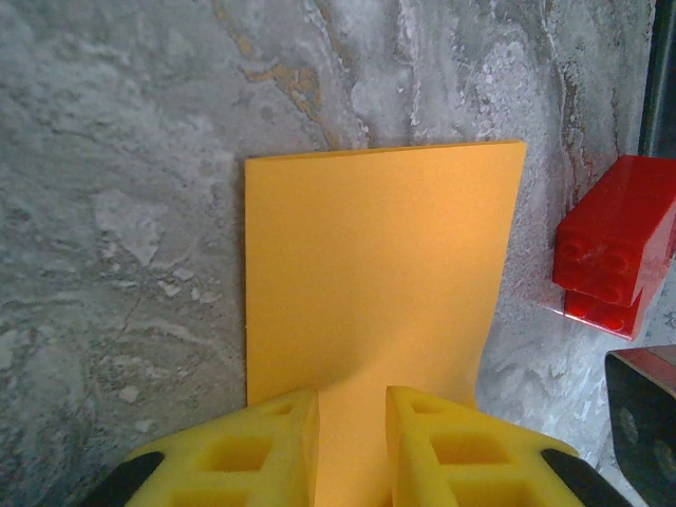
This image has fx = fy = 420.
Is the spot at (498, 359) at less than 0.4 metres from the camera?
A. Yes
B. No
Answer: A. Yes
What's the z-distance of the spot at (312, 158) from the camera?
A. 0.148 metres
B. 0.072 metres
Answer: B. 0.072 metres
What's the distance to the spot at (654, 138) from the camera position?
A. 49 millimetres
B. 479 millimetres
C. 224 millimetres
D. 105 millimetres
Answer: C. 224 millimetres
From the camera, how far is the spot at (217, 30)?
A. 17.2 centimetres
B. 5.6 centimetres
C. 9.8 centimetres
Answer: B. 5.6 centimetres
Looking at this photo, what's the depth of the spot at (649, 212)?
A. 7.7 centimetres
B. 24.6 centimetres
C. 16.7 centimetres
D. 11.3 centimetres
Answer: C. 16.7 centimetres
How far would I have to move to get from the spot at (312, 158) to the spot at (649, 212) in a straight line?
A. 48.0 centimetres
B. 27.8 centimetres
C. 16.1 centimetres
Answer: C. 16.1 centimetres
